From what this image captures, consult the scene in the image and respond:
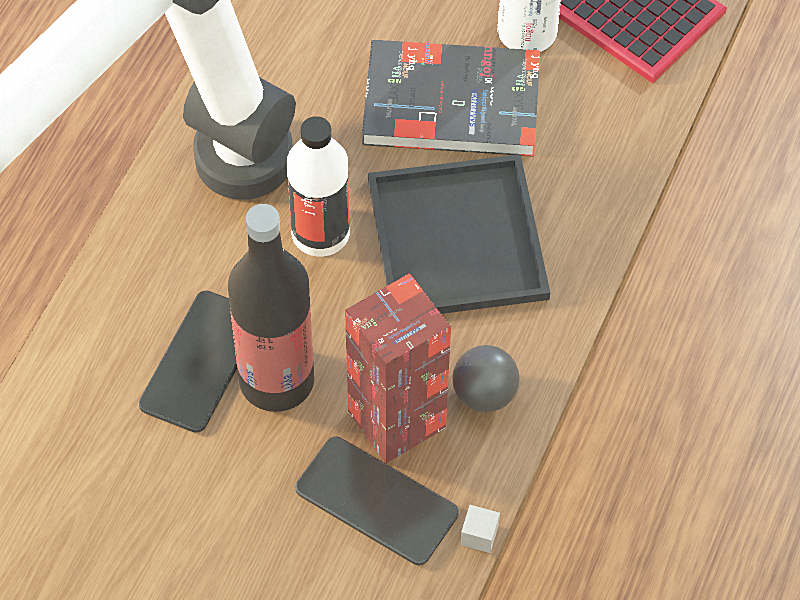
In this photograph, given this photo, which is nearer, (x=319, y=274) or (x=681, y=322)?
(x=319, y=274)

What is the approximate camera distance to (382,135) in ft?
7.809

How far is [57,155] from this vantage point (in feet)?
10.428

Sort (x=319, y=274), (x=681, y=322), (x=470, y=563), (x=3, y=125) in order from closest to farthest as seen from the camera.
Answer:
(x=3, y=125) → (x=470, y=563) → (x=319, y=274) → (x=681, y=322)

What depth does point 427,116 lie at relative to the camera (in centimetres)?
239.3

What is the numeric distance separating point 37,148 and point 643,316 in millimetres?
890

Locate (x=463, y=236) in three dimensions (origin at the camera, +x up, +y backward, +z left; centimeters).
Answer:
(6.6, -233.8, -6.6)

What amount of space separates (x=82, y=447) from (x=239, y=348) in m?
0.197

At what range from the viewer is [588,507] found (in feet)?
9.534

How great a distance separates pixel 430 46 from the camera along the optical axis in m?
2.440

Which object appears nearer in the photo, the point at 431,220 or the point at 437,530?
the point at 437,530

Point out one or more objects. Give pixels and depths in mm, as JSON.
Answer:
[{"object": "box", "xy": [397, 367], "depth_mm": 2050}, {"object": "bottle", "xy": [271, 318], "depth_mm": 2075}]

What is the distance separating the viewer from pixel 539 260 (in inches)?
90.93

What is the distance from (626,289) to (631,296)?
13 millimetres

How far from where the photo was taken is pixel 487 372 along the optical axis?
2.186 m

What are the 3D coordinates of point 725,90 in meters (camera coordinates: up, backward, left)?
(0.303, -3.242, -0.471)

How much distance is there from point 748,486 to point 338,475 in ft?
2.943

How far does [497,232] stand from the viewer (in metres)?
2.340
